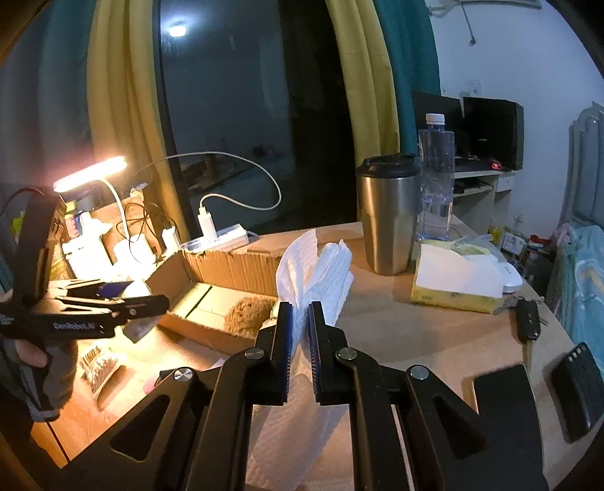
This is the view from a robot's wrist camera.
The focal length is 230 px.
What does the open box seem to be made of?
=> Brown cardboard
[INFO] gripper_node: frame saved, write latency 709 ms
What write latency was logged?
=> The logged write latency was 709 ms.
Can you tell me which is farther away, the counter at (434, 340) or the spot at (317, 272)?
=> the counter
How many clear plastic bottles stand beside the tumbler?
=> There is one clear plastic bottle beside the tumbler.
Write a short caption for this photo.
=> A black gripper holds a white sheet over a cluttered desk by a dark window.
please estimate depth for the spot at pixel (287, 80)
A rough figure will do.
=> roughly 31 in
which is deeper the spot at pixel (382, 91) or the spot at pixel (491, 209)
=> the spot at pixel (491, 209)
